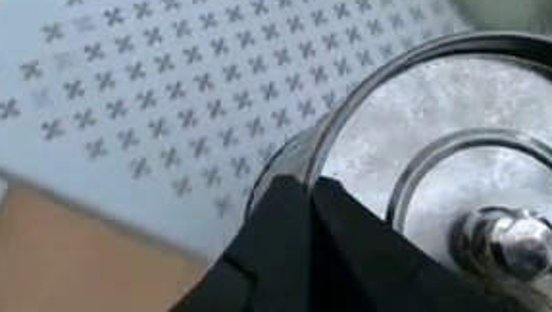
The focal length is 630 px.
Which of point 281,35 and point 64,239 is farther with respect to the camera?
point 64,239

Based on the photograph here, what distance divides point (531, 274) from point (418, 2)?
0.584 feet

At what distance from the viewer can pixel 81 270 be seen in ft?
1.137

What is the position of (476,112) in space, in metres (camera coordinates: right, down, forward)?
(0.042, -0.009, 0.132)

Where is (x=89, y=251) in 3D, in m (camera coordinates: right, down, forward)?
(-0.105, 0.053, 0.350)

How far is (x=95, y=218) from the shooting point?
0.697 ft

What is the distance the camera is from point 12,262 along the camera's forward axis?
33.6 centimetres

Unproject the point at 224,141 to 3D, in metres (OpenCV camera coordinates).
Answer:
(-0.019, -0.005, 0.227)

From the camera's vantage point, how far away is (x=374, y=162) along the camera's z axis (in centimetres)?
12.5

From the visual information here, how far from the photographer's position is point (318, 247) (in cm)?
8.8

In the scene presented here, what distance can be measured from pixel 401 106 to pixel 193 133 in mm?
110

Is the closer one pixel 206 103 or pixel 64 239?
pixel 206 103

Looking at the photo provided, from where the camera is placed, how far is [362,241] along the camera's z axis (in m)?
0.081

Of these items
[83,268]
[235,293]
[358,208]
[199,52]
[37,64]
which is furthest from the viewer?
[83,268]

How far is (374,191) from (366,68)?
139 mm

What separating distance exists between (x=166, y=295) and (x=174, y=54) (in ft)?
0.576

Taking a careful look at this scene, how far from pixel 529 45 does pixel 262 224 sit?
0.263 feet

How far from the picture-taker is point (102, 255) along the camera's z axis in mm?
352

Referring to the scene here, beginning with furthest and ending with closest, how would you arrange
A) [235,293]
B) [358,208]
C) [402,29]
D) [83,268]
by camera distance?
[83,268]
[402,29]
[358,208]
[235,293]

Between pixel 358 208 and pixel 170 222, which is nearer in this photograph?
pixel 358 208

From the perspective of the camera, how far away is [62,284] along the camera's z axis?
1.121 ft

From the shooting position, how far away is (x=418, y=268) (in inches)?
2.91

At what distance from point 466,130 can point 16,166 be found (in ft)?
0.468
